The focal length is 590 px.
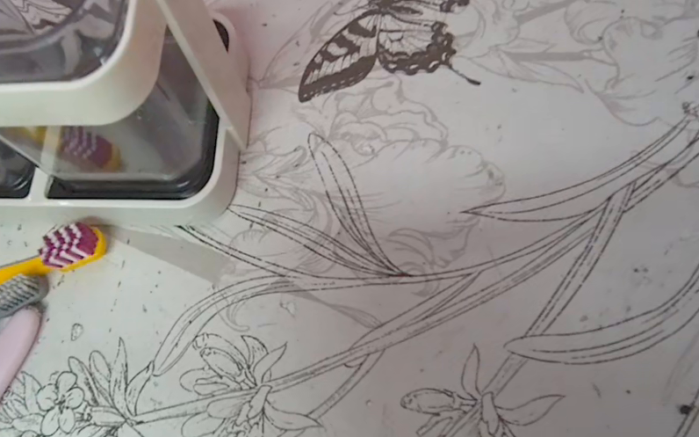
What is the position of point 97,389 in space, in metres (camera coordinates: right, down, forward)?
(-0.098, 0.062, 0.212)

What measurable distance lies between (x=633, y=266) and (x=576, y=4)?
3.67 inches

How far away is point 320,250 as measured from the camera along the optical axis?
22.3 cm

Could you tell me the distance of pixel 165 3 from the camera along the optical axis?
15.8cm

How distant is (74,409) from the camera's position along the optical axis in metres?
0.210

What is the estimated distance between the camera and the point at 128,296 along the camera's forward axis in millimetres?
223

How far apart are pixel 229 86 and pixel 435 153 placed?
0.260 feet

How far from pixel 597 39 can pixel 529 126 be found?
0.127ft

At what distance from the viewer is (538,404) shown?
0.202m

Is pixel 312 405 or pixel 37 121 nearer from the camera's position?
pixel 37 121

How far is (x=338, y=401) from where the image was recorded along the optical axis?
0.674 ft

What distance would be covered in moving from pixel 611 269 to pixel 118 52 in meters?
0.166

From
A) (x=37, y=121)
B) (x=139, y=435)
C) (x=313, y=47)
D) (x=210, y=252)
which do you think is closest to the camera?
(x=37, y=121)

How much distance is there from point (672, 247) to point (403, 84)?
10.1 centimetres

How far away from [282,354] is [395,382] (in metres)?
0.040

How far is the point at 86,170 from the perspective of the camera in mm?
208

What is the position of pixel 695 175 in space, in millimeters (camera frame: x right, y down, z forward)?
(106, -12, 222)

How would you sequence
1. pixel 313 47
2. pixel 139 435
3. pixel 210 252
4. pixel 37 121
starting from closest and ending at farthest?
pixel 37 121
pixel 139 435
pixel 210 252
pixel 313 47

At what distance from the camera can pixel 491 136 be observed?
232 millimetres

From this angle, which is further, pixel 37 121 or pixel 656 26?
pixel 656 26

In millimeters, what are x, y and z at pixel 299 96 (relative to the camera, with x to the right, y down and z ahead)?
(-23, -46, 245)

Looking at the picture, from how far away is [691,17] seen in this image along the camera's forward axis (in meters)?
0.240

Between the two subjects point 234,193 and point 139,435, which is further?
point 234,193
